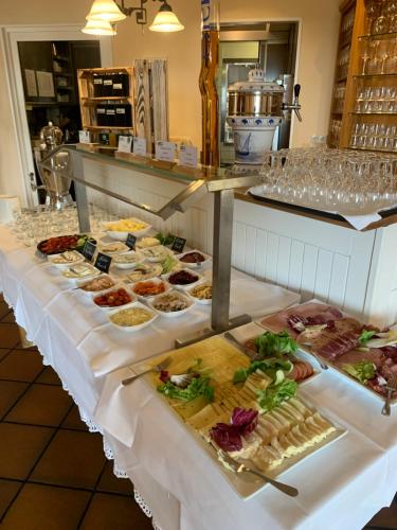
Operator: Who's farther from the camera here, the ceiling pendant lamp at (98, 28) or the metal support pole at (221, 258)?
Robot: The ceiling pendant lamp.
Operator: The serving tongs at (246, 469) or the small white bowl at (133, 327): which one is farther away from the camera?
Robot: The small white bowl.
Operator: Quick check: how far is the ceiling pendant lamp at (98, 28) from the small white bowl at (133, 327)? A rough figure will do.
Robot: 1.8 meters.
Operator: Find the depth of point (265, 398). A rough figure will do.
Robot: 1.2 meters.
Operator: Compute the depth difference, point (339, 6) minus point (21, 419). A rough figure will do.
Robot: 1.6 meters.
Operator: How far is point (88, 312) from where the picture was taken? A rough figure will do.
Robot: 1.6 meters.
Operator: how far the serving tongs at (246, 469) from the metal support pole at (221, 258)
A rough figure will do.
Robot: 0.5 meters.
